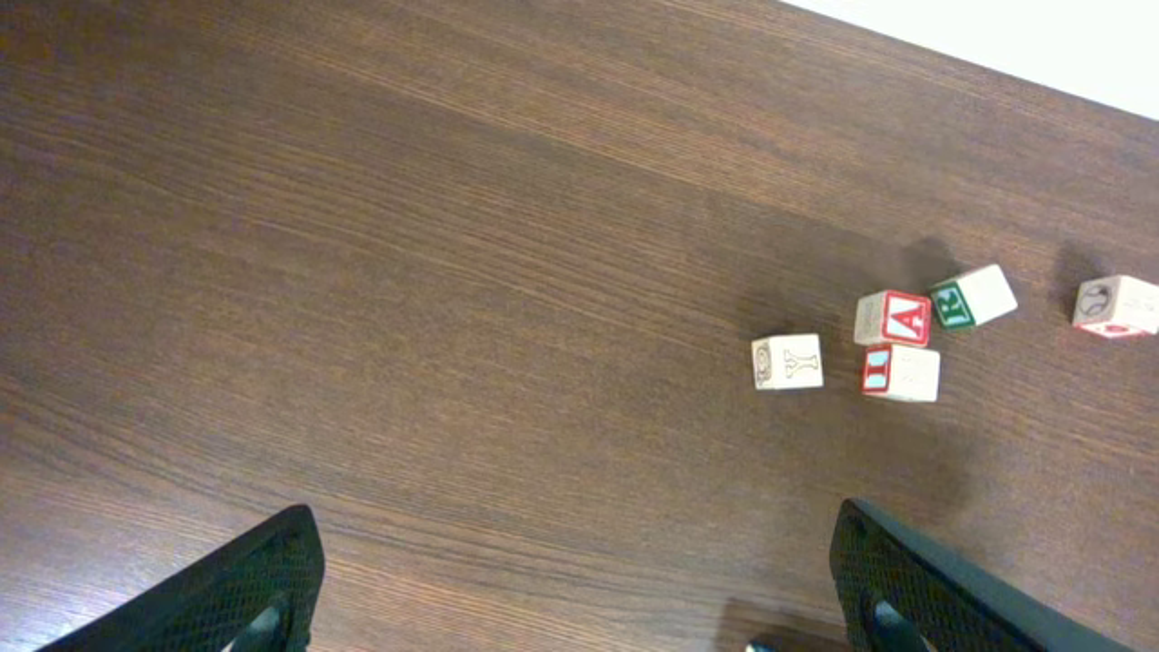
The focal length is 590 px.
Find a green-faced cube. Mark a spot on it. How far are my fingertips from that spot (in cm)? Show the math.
Where the fingertips would meet: pixel (574, 535), depth ≈ 9.5 cm
Green-faced cube: pixel (971, 297), depth ≈ 35.7 cm
Forward = object depth − fingertip depth = 35.7 − 9.5 = 26.2 cm
Right of the fingertips ≈ 24.1 cm
Down from the fingertips ≈ -5.2 cm
Distance = √(forward² + right² + down²) = √(26.2² + 24.1² + (-5.2)²) = 36.0 cm
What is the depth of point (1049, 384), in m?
0.39
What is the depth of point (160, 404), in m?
0.34
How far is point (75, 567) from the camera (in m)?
0.32
